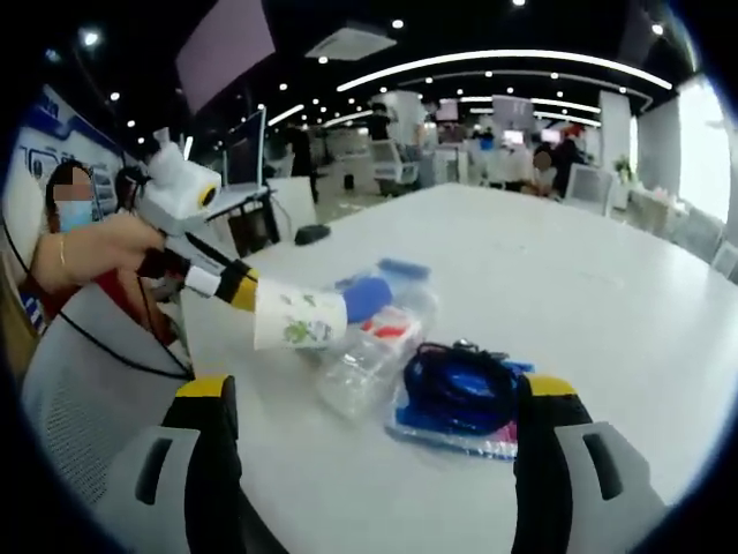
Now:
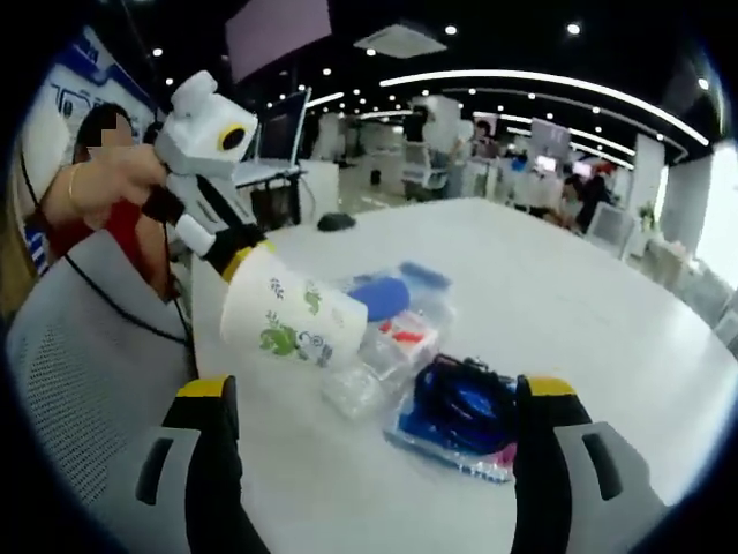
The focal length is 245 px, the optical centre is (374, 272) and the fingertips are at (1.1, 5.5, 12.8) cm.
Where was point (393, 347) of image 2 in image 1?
[378, 344]
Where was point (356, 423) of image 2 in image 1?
[355, 422]
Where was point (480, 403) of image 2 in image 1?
[475, 384]
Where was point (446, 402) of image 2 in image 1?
[440, 389]
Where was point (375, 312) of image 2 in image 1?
[357, 313]
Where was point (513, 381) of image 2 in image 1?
[507, 358]
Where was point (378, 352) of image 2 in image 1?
[365, 351]
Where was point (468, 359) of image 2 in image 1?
[457, 342]
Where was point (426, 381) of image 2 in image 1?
[416, 372]
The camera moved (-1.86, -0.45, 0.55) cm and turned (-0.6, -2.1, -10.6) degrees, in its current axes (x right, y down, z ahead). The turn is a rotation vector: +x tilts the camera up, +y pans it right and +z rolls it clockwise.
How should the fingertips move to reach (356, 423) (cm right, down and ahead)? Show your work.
Same point in image 1: (355, 422)
Lens distortion: too large to triangulate
Depth ≈ 19.2 cm
Right of the camera ≈ -1.6 cm
Down from the camera ≈ 13.6 cm
From the fingertips = (right, down, depth) - fingertips = (-1.6, 13.6, 19.2) - (1.1, 5.5, 12.8) = (-2.7, 8.1, 6.4) cm
Is that point where the fingertips would close? no
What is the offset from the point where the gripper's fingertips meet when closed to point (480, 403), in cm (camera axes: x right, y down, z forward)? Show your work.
Same point in image 1: (475, 384)
Lens distortion: too large to triangulate
Depth ≈ 19.4 cm
Right of the camera ≈ 10.1 cm
Down from the camera ≈ 12.5 cm
From the fingertips = (right, down, depth) - fingertips = (10.1, 12.5, 19.4) - (1.1, 5.5, 12.8) = (9.0, 7.0, 6.6) cm
Is that point where the fingertips would close? no
